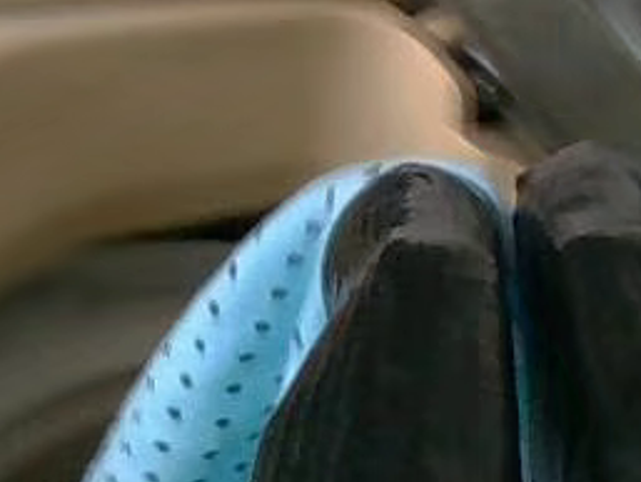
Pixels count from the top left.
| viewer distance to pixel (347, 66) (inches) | 16.5 |
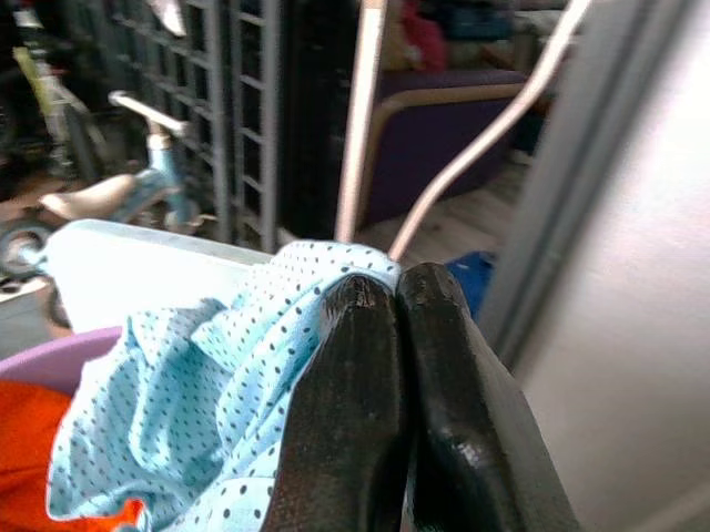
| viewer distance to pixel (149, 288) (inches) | 15.7 |
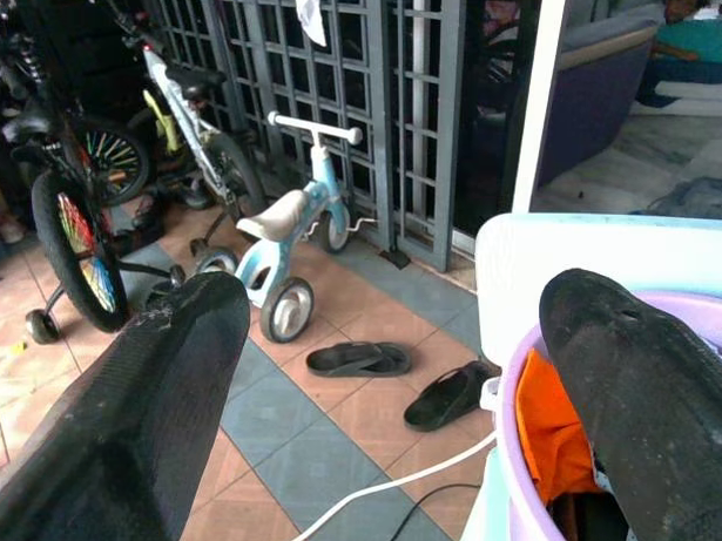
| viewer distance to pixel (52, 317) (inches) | 53.2 |
